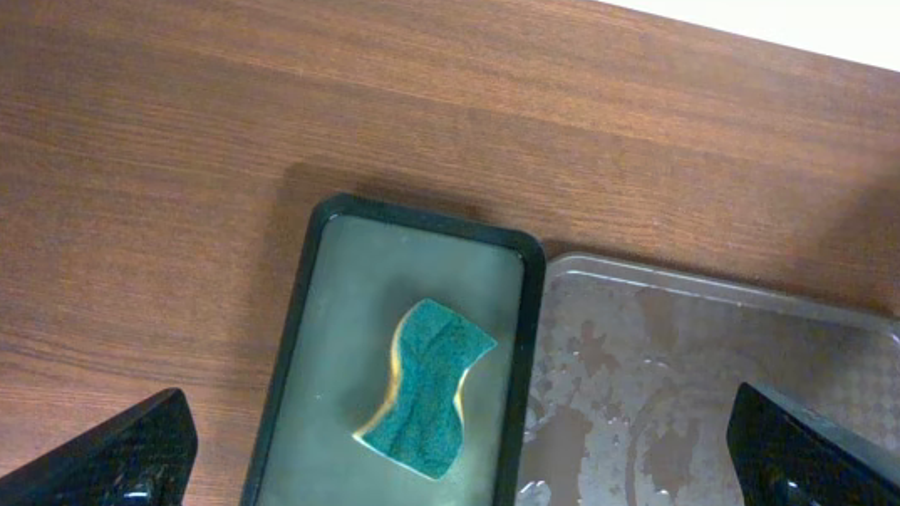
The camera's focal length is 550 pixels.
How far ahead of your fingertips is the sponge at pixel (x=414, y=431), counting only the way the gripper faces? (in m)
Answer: 0.213 meters in the pointing direction.
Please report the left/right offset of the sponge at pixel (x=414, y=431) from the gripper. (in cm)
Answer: I'd say 3.6 centimeters left.
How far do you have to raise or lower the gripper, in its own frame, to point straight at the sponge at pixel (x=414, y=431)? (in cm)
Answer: The gripper should go 23.3 centimeters down.
